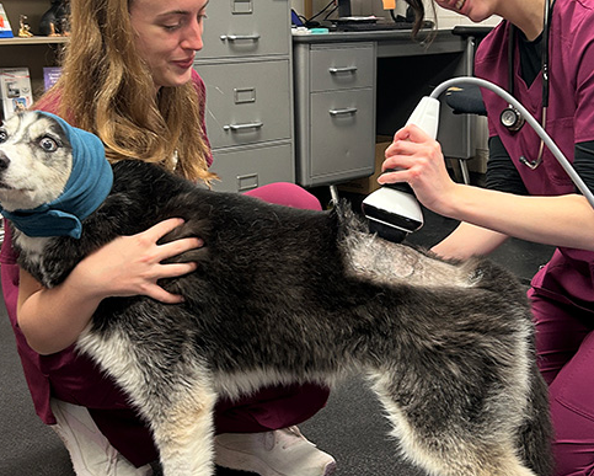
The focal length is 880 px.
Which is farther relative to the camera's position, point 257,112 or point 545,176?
point 257,112

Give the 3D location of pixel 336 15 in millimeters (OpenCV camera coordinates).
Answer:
(223, -1254, 4964)

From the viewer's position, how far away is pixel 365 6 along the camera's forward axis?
5195 mm

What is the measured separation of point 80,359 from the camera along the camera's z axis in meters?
1.57

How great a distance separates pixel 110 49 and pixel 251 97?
93.2 inches

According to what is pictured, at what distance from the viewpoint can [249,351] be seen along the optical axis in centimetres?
143

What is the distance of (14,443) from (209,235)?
0.91m

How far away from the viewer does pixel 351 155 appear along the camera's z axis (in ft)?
14.2

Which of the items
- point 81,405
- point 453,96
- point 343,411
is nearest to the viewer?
point 81,405

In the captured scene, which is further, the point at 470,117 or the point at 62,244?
the point at 470,117

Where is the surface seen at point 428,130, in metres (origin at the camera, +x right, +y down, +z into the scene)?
(0.20, -0.16, 1.35)

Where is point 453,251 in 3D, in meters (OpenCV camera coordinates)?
(0.31, 0.03, 1.74)

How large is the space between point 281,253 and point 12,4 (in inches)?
119

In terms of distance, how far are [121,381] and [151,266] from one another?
0.21 meters

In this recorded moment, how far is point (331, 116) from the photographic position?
165 inches

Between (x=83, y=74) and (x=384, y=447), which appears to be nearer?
(x=83, y=74)

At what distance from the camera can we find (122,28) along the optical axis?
156cm

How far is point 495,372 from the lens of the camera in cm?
133

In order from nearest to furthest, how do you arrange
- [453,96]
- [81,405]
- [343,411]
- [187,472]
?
1. [187,472]
2. [81,405]
3. [343,411]
4. [453,96]

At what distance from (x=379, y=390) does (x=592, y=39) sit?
71 centimetres

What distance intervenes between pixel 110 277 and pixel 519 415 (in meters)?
0.67

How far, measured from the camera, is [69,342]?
58.9 inches

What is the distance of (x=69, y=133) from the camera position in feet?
4.50
